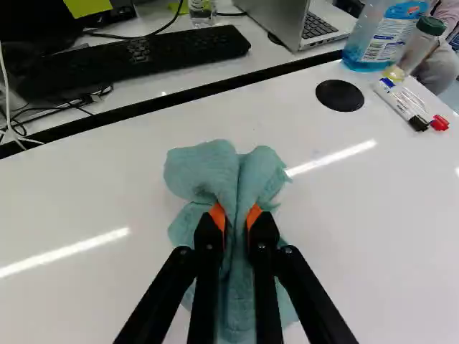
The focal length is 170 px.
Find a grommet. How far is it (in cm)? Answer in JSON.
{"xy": [341, 95], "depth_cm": 32.4}
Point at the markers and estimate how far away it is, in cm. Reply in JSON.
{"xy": [401, 104], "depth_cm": 29.5}
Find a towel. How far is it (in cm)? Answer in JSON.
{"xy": [196, 172], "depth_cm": 15.0}
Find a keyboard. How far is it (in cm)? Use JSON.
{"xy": [143, 60], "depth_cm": 32.2}
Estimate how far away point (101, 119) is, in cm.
30.7
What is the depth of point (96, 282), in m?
0.191
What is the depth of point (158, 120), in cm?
30.1
